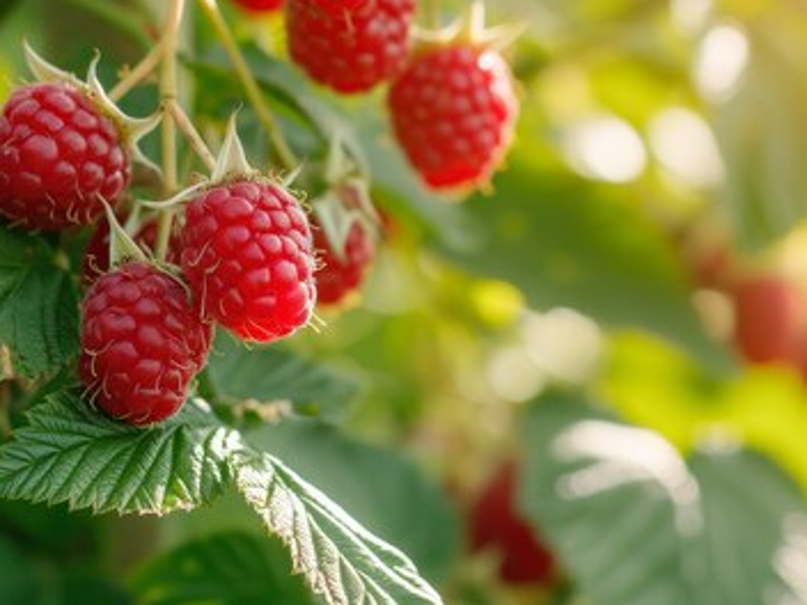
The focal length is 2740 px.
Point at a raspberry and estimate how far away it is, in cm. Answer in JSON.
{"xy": [248, 257], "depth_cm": 33.8}
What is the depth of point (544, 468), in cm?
51.2
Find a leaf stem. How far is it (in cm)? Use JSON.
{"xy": [170, 56], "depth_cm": 36.1}
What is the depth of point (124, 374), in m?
0.33
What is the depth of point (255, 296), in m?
0.34
